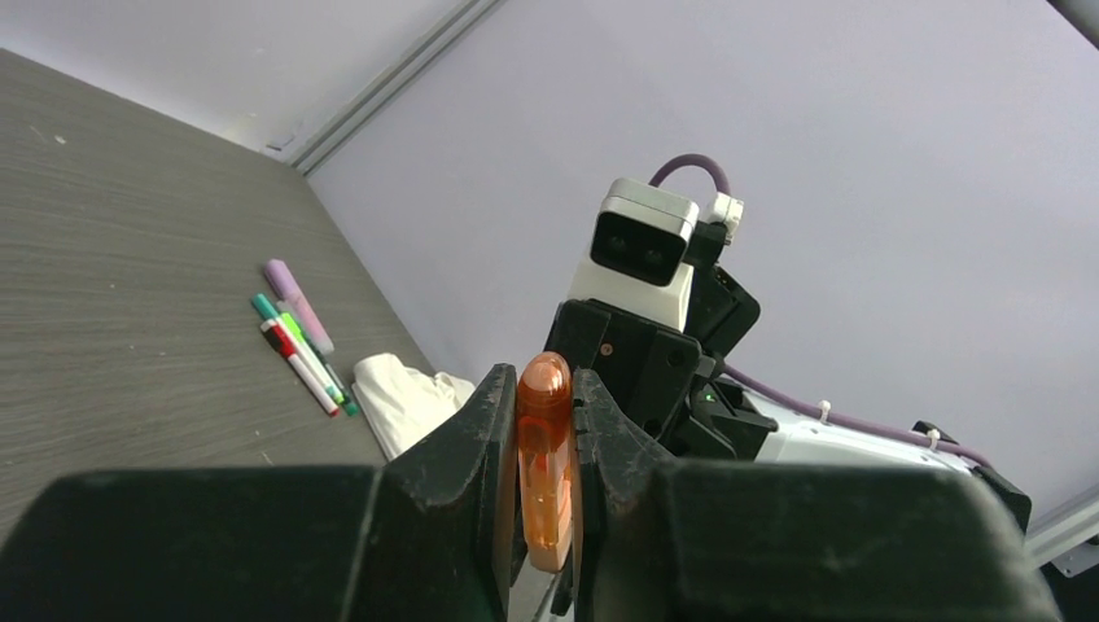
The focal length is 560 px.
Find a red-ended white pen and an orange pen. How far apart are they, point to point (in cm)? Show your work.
Red-ended white pen: pixel (276, 336), depth ≈ 52.9 cm
Orange pen: pixel (543, 395), depth ≈ 12.3 cm
Offset across the image ≈ 25.7 cm
Depth offset = 52.9 − 12.3 = 40.6 cm
Total distance = √(offset across the image² + depth offset²) = √(25.7² + 40.6²) = 48.1 cm
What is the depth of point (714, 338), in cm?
34.1
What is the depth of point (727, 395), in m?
0.382
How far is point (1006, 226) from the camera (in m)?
0.680
